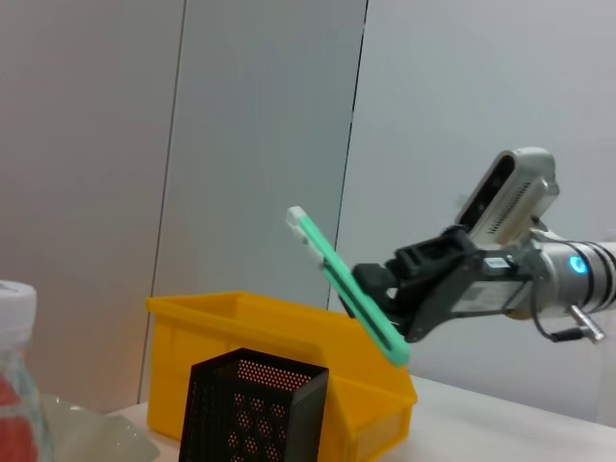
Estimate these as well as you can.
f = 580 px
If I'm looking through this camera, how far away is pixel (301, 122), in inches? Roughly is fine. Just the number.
32
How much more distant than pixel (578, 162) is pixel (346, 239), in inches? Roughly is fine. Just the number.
6
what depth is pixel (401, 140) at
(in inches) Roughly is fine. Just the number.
36
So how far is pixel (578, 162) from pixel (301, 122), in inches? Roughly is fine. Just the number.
15
